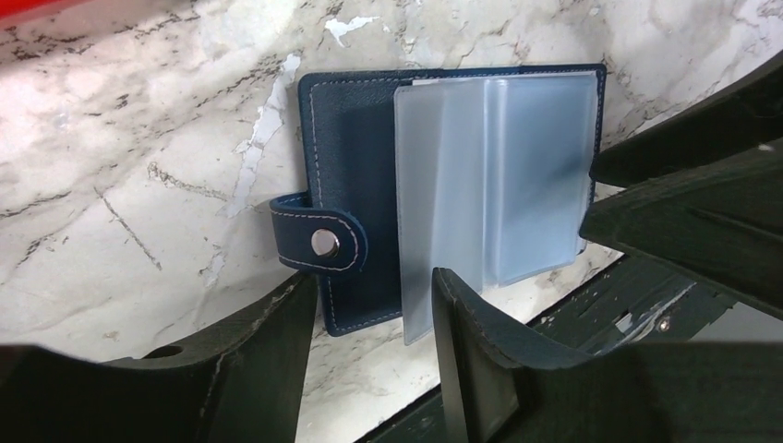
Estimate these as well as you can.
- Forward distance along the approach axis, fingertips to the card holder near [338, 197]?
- That'd be 2 centimetres.
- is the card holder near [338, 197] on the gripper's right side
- nope
